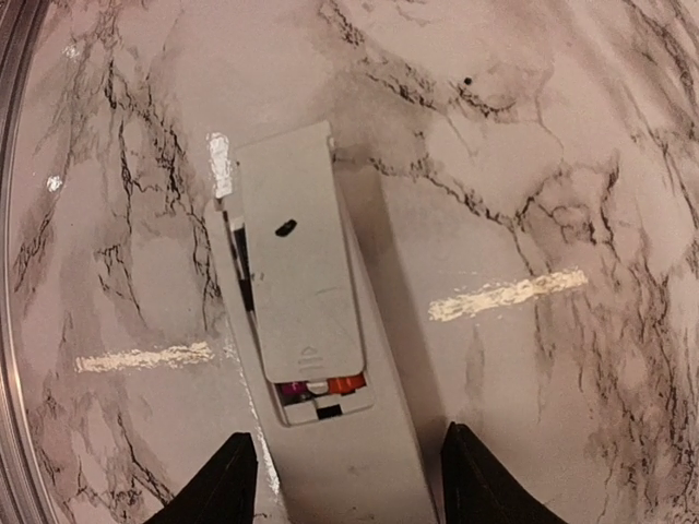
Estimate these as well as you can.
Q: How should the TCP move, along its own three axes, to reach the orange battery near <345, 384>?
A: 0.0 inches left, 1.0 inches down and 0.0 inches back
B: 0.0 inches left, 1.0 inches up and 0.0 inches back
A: B: 0.0 inches left, 1.0 inches up and 0.0 inches back
